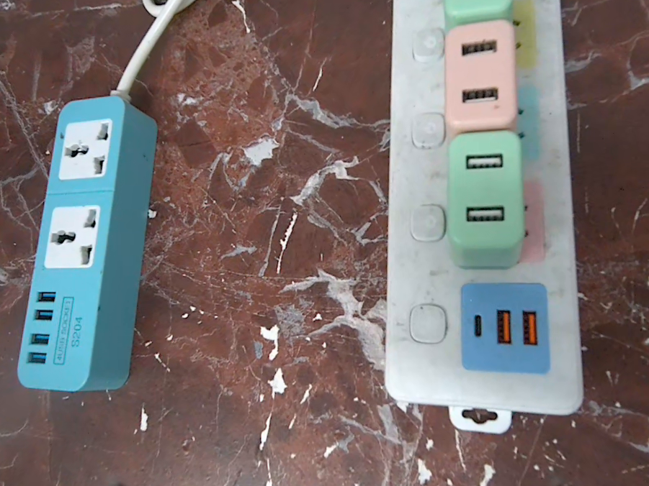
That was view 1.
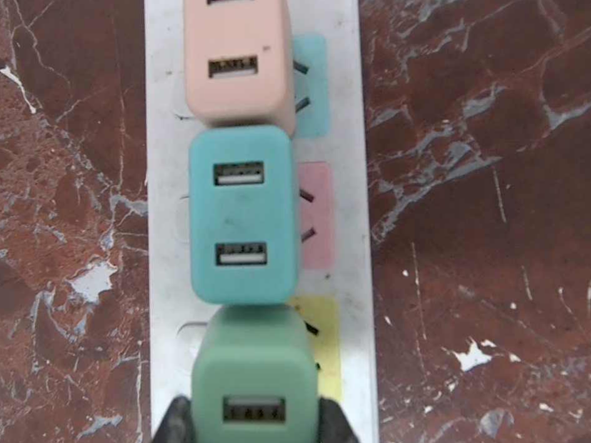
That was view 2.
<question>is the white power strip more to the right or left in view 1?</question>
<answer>right</answer>
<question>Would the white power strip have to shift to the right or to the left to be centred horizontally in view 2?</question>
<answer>right</answer>
